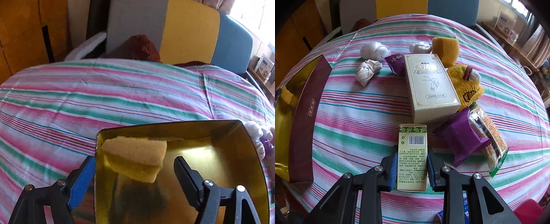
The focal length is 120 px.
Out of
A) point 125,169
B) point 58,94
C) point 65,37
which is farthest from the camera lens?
point 65,37

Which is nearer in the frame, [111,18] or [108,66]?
[108,66]

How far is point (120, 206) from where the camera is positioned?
5.20 inches

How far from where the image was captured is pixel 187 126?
0.181 m

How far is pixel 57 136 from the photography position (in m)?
0.194

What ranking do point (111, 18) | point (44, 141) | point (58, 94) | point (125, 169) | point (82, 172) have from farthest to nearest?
point (111, 18) > point (58, 94) > point (44, 141) > point (125, 169) > point (82, 172)

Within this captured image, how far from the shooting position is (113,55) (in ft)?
2.666

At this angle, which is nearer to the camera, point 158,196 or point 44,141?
point 158,196

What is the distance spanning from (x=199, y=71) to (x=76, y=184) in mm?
456

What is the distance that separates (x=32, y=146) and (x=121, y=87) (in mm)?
239

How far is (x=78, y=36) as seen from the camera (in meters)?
0.949

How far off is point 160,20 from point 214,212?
0.872 metres

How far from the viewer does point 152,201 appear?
5.50 inches

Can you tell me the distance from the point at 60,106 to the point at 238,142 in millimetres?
395

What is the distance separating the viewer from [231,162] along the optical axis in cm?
18.3

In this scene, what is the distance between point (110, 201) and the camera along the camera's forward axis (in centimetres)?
13.4

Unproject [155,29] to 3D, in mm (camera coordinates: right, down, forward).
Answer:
(118, -535, 664)

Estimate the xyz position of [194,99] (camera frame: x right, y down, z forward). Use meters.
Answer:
(0.144, -0.034, 0.290)

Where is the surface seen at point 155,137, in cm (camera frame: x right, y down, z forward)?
(2.9, 4.0, 19.1)

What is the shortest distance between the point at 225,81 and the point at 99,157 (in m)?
0.435

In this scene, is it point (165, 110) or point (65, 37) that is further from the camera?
point (65, 37)

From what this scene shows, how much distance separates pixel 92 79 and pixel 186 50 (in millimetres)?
694

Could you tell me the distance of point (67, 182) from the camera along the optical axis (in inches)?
2.62
